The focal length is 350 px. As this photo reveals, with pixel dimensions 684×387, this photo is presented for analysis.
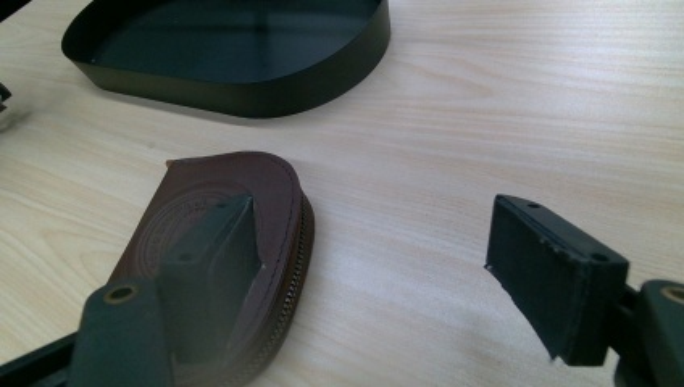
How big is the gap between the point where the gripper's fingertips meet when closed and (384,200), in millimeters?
66

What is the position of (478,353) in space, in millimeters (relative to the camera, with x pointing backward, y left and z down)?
(-132, -52, 61)

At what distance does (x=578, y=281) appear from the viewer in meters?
0.065

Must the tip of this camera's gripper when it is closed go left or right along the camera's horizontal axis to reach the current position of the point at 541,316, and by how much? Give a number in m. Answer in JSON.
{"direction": "right", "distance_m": 0.035}

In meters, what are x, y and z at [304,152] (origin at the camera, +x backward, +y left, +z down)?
(-0.206, 0.022, -0.024)

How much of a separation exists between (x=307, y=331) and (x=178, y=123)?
0.178 meters

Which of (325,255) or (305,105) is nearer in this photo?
(325,255)

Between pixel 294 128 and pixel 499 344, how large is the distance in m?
0.158

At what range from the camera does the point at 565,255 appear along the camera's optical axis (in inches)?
2.65

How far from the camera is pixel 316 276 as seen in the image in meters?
0.163

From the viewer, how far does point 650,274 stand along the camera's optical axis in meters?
0.133

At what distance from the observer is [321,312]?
15.3 centimetres

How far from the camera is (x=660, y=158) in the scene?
15.7 cm

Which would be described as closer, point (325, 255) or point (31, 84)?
point (325, 255)

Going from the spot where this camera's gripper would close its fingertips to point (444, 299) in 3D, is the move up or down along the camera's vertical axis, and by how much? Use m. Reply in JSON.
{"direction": "down", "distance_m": 0.037}

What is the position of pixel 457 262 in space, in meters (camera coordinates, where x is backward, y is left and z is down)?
(-0.152, -0.050, 0.030)

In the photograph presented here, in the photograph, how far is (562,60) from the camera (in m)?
0.201

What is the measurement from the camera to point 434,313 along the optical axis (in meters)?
0.143

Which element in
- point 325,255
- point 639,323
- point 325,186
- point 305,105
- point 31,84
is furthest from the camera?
point 31,84

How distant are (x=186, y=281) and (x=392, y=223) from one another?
0.379 ft

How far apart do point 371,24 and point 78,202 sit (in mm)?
218

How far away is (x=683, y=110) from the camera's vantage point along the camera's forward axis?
167 mm

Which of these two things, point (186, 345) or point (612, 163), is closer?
point (186, 345)

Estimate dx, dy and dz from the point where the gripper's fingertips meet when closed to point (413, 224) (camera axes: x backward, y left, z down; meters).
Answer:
(-0.054, -0.025, 0.009)

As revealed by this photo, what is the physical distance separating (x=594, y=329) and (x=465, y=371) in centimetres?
7.4

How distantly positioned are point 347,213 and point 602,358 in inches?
4.76

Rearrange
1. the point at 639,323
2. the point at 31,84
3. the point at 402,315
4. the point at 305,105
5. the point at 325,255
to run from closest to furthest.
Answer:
the point at 639,323, the point at 402,315, the point at 325,255, the point at 305,105, the point at 31,84
